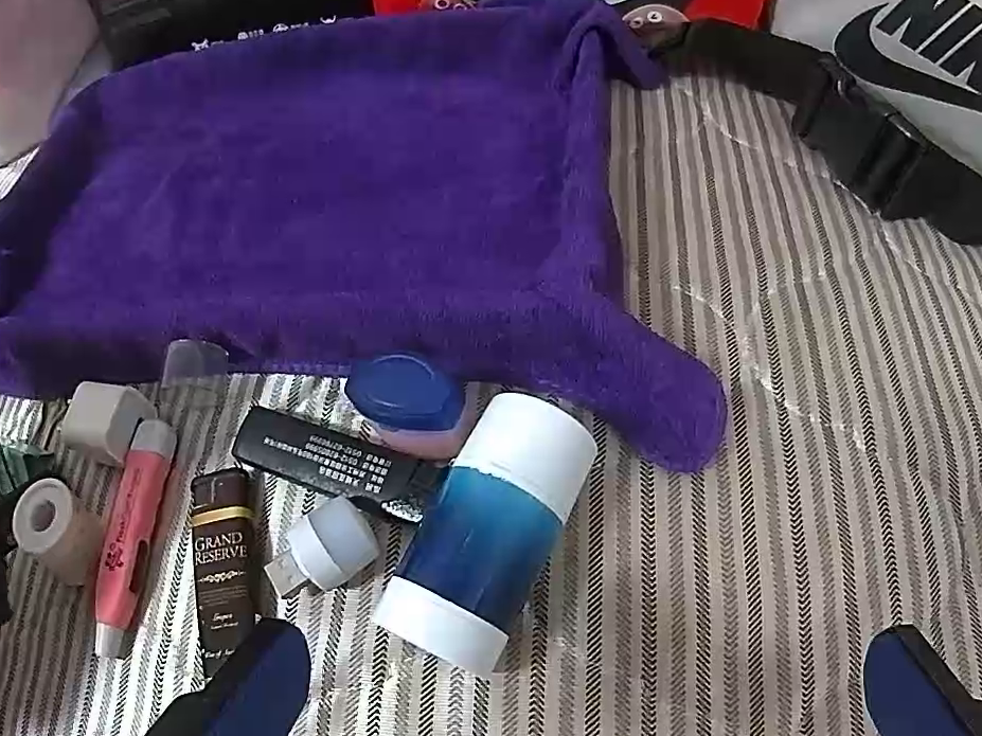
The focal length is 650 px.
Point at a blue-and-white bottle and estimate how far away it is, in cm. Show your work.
Pixel: (492, 525)
Edge pixels: (433, 500), (550, 558)
Size in the image = √((550 - 433)² + (558 - 500)²) = 131 px
Physical size ≈ 3.5 cm
Depth = focal length · physical size / size in the image = 650 · 3.5 / 131 = 17.4 cm
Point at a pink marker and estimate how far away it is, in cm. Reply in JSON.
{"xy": [131, 536], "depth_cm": 18.3}
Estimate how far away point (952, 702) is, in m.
0.078
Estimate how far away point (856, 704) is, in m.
0.173
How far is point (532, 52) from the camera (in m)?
0.290
